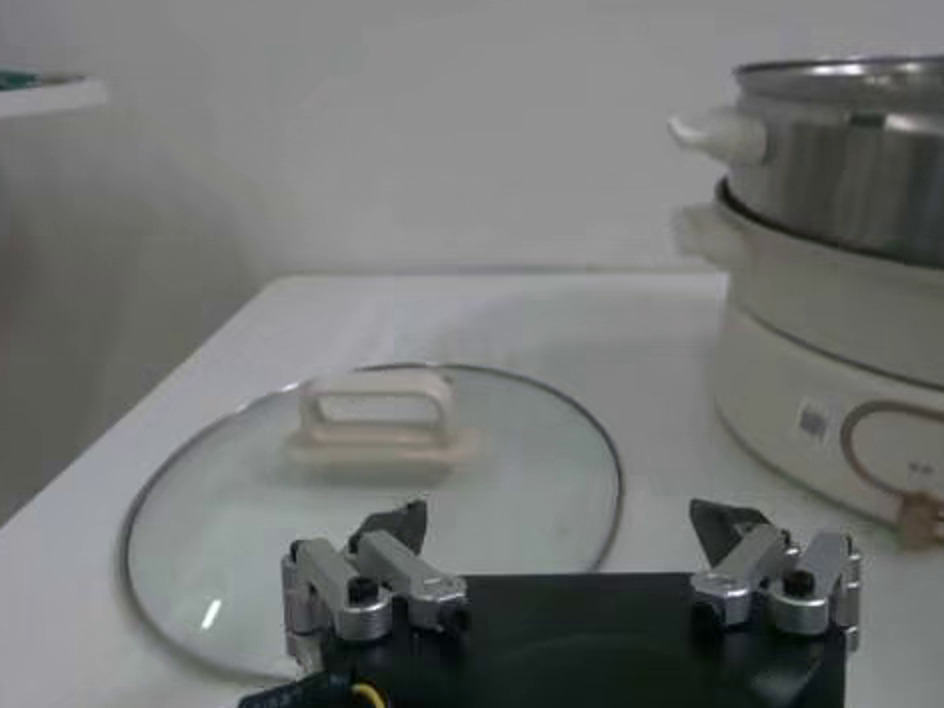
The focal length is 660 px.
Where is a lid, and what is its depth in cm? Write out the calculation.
Location: (465, 437)
Endpoints: (128, 589), (596, 423)
Size in the image = sqrt((596 - 128)**2 + (589 - 423)**2) = 497 px
Actual size ~ 28.2 cm
Distance from the camera = focal length * actual size / size in the image = 660 * 28.2 / 497 = 37.4 cm
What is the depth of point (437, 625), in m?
0.151
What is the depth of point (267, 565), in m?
0.334
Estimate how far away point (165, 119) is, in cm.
67.4
